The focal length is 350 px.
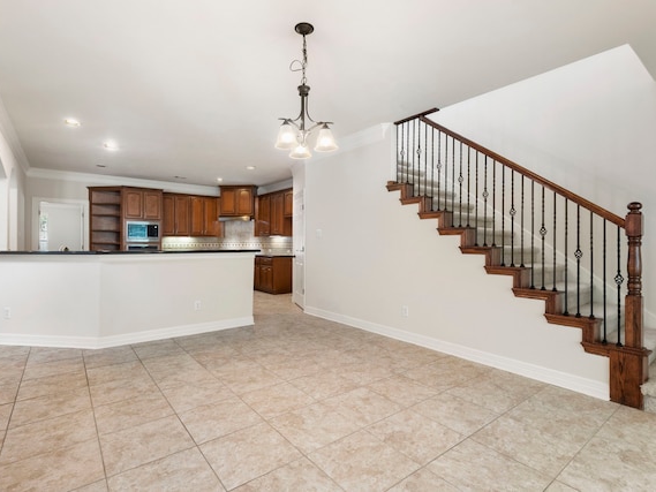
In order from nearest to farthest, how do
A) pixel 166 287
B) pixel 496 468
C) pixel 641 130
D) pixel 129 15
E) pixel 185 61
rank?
pixel 496 468, pixel 129 15, pixel 185 61, pixel 641 130, pixel 166 287

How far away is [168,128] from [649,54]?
4.65 m

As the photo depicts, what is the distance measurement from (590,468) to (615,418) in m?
0.72

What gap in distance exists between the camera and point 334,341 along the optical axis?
4021 mm

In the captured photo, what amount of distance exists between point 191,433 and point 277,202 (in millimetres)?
5976

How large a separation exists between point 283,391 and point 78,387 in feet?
5.22

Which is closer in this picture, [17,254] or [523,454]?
[523,454]

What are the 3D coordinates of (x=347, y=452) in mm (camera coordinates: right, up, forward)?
(104, -1134, 1912)

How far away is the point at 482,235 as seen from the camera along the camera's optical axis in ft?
12.6

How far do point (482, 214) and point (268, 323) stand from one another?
3200mm

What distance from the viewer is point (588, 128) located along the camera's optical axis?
3.56 meters

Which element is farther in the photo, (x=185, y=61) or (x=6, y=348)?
(x=6, y=348)

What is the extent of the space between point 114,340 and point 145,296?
1.80 ft

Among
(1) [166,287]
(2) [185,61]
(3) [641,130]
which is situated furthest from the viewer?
(1) [166,287]

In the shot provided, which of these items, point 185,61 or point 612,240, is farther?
point 612,240

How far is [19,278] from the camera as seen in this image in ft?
11.9

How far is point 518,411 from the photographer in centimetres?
242

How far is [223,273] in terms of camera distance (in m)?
4.48

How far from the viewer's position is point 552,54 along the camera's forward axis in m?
2.69

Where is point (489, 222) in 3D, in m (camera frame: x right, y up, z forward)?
(1.95, 0.28, 4.28)

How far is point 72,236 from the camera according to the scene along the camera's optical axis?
22.5ft

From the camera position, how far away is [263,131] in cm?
440

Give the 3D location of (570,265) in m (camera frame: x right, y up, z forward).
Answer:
(2.57, -0.21, 3.79)
